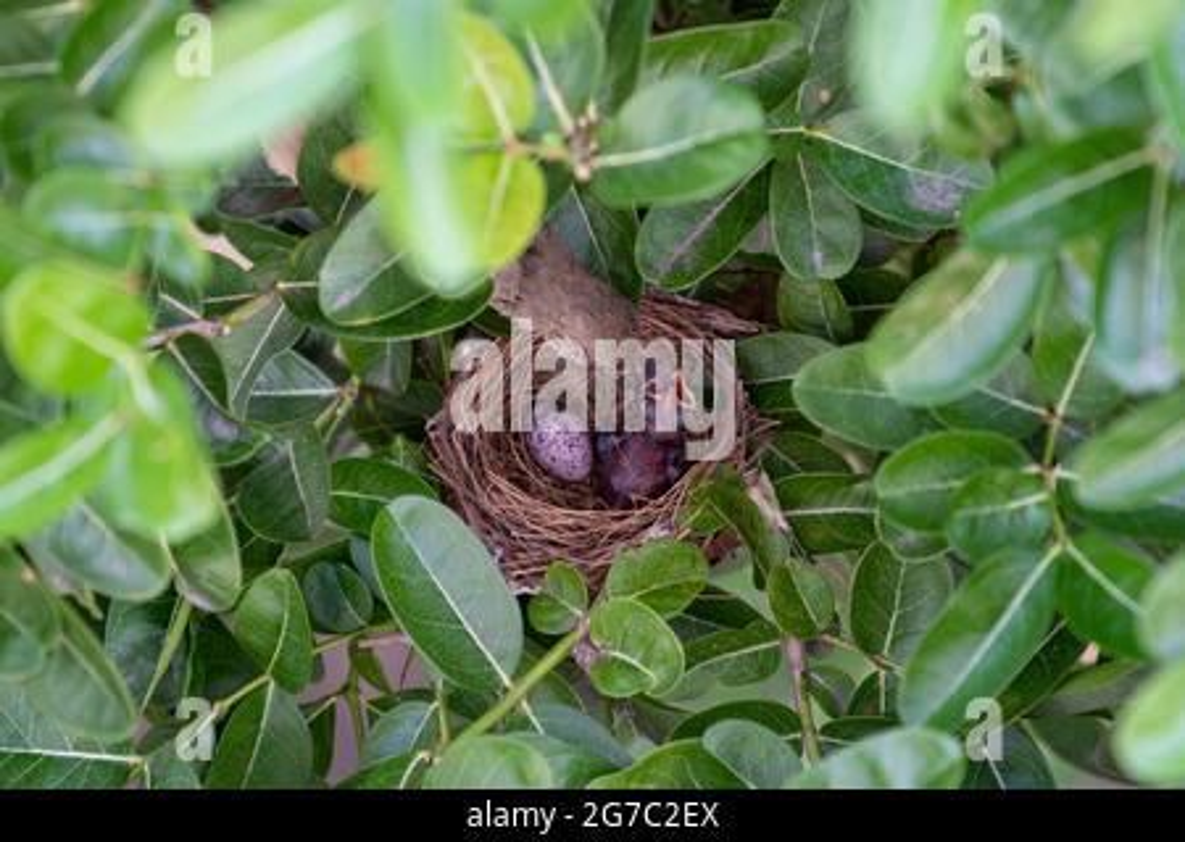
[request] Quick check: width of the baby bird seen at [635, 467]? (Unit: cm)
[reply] 2.4 centimetres.
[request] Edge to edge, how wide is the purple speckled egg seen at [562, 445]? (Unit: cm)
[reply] 1.6 centimetres.
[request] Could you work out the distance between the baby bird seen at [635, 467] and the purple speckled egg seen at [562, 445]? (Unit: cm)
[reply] 2.3 centimetres.
